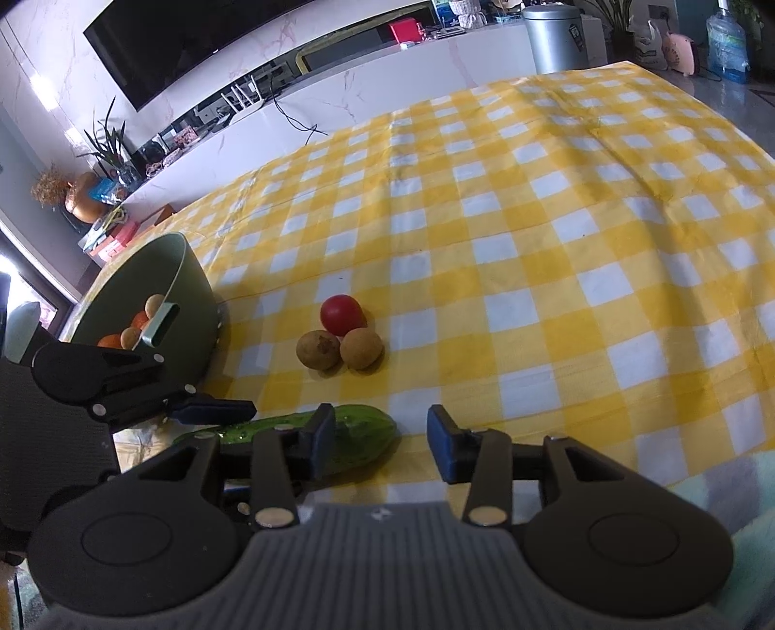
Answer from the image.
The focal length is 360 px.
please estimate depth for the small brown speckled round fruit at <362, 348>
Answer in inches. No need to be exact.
Roughly 9 in from the viewpoint.
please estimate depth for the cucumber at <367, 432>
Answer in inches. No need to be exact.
Roughly 6 in from the viewpoint.
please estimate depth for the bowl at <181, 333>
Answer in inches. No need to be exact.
Roughly 9 in from the viewpoint.
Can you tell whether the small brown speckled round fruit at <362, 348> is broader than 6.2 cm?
No.
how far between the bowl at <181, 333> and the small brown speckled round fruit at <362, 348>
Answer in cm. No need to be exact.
My estimate is 14 cm.
